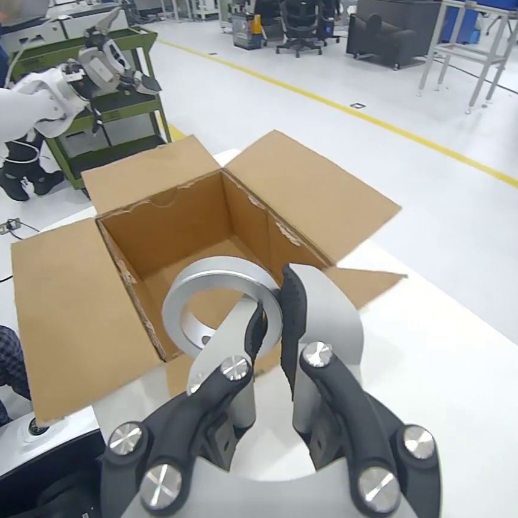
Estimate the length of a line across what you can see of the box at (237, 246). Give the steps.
Real span: about 48.3 cm
Opposite edges: (18, 320), (385, 198)
Span in the image = sqrt((385 - 18)^2 + (320 - 198)^2) = 387 px
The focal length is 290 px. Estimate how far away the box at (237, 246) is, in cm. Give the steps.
Distance from the camera = focal length * real span / span in the image = 290 * 48.3 / 387 = 36.2 cm
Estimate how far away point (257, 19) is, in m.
3.65
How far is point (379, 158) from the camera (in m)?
2.06
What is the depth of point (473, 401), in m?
0.41
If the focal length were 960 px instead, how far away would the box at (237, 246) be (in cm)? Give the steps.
Distance from the camera = focal length * real span / span in the image = 960 * 48.3 / 387 = 119.8 cm
